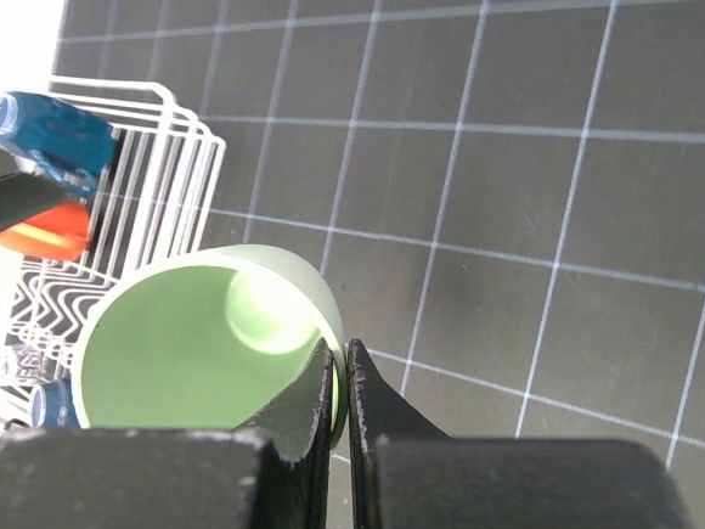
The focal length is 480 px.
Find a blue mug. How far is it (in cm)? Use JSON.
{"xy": [35, 127], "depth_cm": 53.3}
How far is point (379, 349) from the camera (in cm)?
45.0
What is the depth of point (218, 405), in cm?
17.8
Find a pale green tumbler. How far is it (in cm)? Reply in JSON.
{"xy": [197, 339], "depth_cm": 18.6}
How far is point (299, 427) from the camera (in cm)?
8.2
